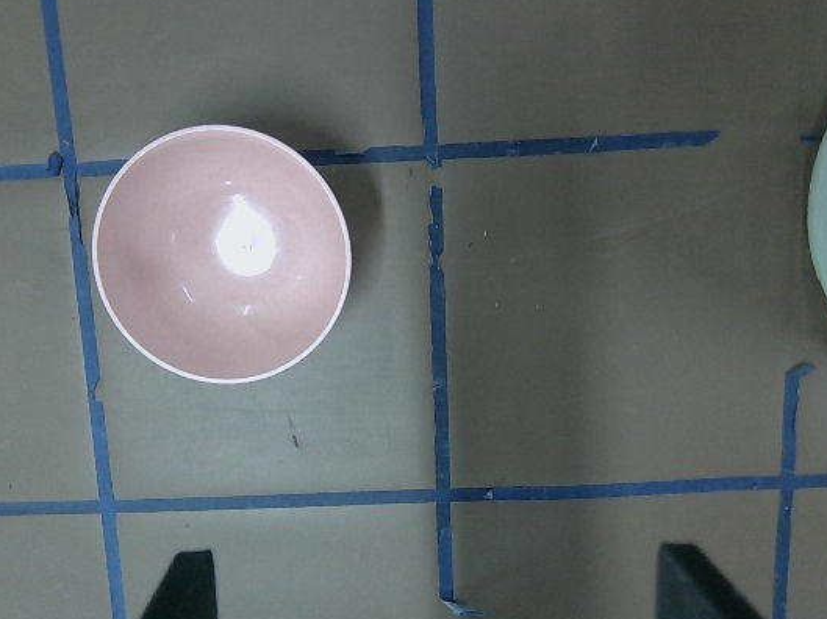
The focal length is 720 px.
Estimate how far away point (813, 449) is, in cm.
50.0
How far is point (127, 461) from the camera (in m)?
0.513
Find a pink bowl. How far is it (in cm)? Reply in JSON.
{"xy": [222, 238], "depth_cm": 47.7}
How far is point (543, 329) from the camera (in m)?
0.490
